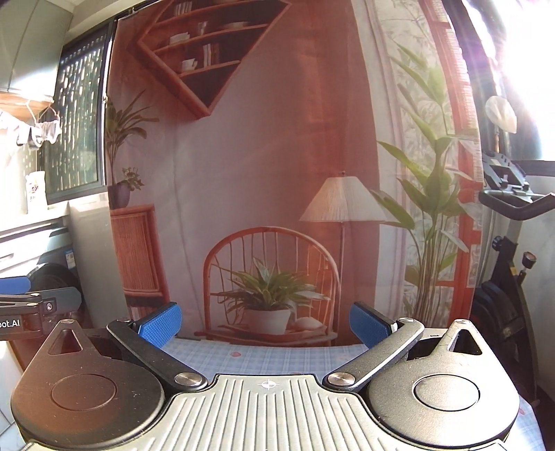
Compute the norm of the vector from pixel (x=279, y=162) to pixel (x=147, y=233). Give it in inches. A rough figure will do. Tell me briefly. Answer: The distance separating pixel (x=279, y=162) and pixel (x=147, y=233) is roughly 18 inches.
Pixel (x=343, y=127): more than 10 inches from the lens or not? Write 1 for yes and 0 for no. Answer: 1
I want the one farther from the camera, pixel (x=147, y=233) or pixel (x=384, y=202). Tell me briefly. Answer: Of pixel (x=147, y=233) and pixel (x=384, y=202), the camera is farther from pixel (x=147, y=233).
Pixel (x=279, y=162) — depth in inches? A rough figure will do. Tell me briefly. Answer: Pixel (x=279, y=162) is at a depth of 26 inches.
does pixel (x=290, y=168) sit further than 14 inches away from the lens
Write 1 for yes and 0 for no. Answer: 1
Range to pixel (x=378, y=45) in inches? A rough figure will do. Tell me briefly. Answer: The camera sees pixel (x=378, y=45) at a depth of 22 inches.
